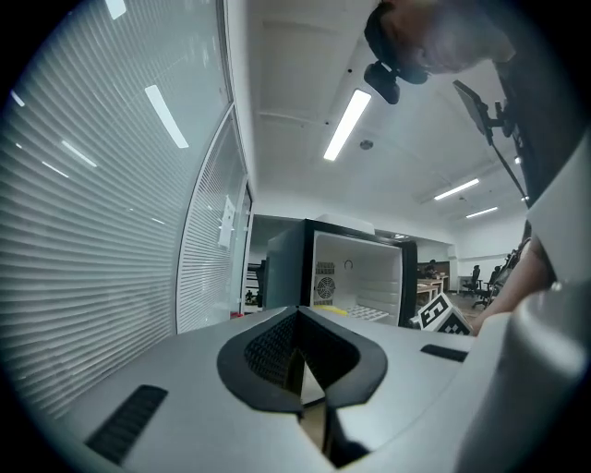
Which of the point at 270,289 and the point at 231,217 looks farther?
the point at 231,217

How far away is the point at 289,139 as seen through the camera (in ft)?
7.37

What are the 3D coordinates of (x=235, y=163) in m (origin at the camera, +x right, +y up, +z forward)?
(-0.655, 0.832, 1.344)

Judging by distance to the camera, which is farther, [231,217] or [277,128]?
[277,128]

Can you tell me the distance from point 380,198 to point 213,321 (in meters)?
4.45

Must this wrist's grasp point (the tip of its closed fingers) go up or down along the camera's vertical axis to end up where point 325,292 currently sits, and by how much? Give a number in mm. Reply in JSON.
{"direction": "down", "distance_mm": 150}

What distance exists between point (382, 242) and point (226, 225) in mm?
1377

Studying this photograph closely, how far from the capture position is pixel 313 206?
10.318 feet

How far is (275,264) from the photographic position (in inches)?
17.05

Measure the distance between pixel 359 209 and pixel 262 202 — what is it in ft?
7.97

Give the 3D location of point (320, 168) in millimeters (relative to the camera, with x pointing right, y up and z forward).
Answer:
(589, 1607, 2947)

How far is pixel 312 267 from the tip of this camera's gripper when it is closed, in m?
0.16

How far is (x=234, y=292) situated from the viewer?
2.10 metres

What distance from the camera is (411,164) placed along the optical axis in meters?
2.33

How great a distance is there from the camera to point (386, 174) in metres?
2.79

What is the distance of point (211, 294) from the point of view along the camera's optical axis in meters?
1.03

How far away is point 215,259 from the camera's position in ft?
3.71

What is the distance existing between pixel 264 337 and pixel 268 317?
0.02 meters

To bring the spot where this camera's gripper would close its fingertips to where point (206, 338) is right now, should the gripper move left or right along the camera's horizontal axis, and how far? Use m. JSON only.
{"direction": "left", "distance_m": 0.053}

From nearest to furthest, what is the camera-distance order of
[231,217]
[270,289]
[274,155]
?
[270,289] < [231,217] < [274,155]

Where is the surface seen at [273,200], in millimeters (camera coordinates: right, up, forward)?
(-464, 833, 2962)

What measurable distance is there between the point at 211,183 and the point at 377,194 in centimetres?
393.9

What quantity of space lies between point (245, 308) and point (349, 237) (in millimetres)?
3052

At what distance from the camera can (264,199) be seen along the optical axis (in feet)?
9.58

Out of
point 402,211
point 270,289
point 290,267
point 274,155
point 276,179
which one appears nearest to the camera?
point 290,267

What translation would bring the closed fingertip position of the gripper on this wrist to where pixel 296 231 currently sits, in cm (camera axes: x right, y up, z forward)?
(-0.4, 7.0, 20.0)

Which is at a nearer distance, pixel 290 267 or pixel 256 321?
pixel 256 321
